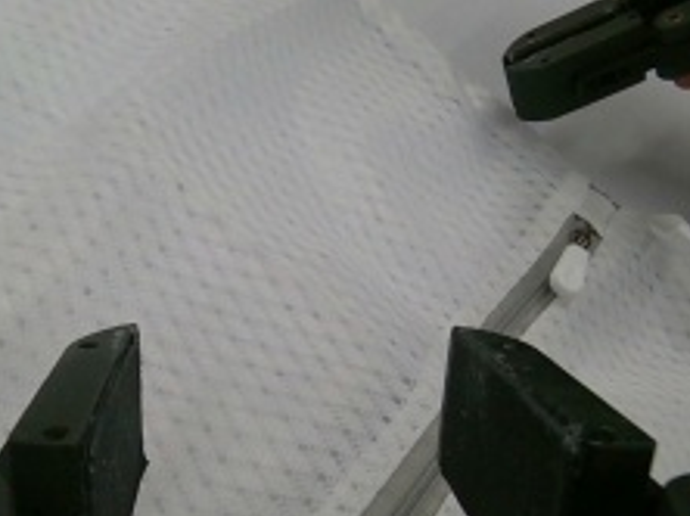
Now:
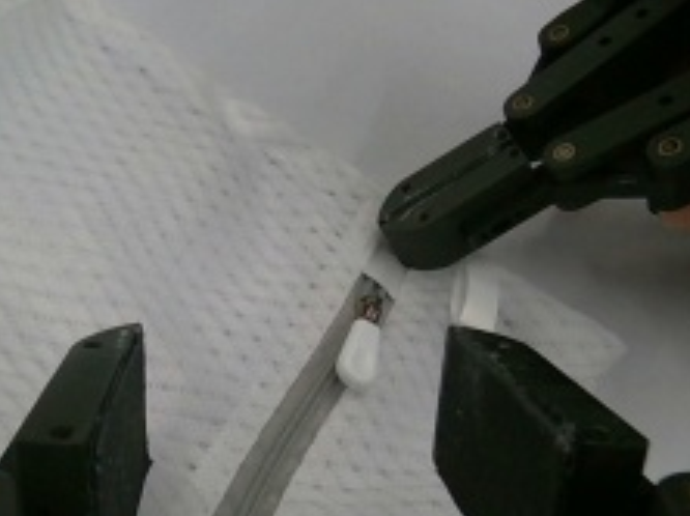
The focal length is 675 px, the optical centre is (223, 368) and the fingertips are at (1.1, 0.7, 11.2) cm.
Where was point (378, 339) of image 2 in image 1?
[587, 264]
